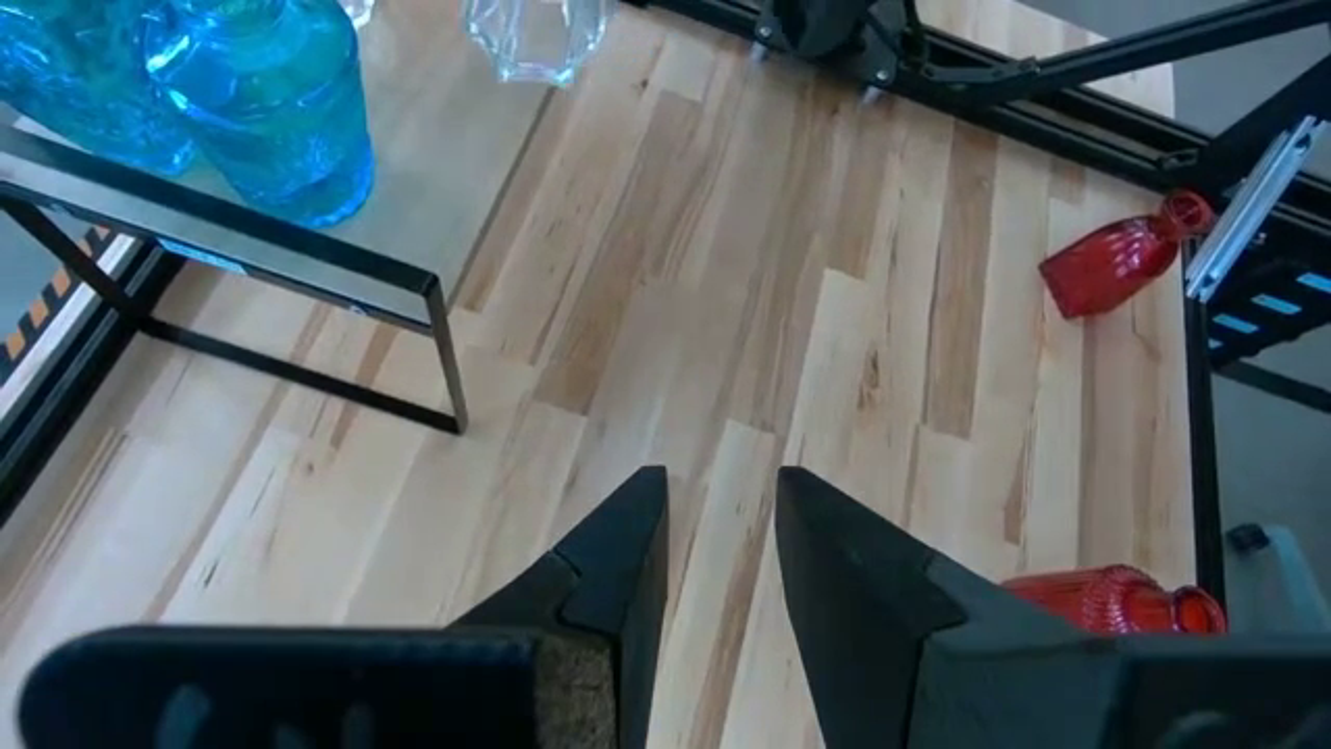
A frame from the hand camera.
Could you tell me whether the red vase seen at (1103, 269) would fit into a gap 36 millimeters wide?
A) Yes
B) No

B)

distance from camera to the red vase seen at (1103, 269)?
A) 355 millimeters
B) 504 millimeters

B)

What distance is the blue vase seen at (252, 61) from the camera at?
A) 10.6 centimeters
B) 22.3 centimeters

B)

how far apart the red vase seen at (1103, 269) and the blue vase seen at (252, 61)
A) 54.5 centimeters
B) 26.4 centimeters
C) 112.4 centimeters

A)

